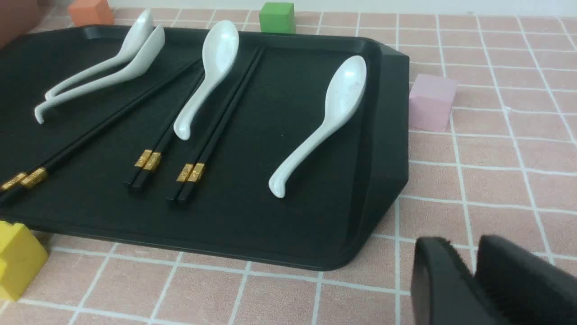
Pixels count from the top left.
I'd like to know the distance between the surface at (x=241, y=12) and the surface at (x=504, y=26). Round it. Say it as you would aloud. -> thirty-three centimetres
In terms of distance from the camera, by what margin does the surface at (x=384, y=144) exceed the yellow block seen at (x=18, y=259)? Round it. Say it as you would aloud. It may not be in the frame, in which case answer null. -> six centimetres
